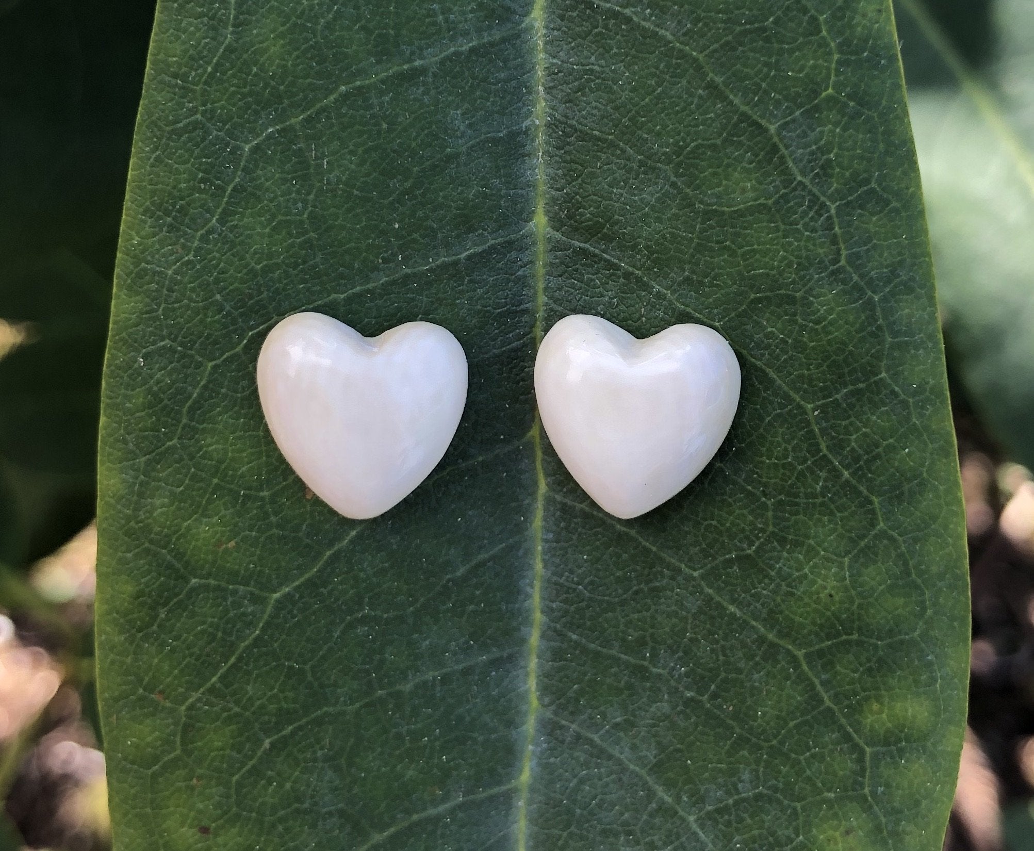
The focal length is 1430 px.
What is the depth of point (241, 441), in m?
0.070
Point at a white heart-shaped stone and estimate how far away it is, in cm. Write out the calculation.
Pixel: (362, 406)
Endpoints: (257, 375), (453, 434)
Size in the image = √((453 - 257)² + (434 - 375)²) = 205 px
True size ≈ 1.0 cm
Depth = focal length · true size / size in the image = 1430 · 1.0 / 205 = 7.0 cm
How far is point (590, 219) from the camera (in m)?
0.070
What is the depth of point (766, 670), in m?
0.070
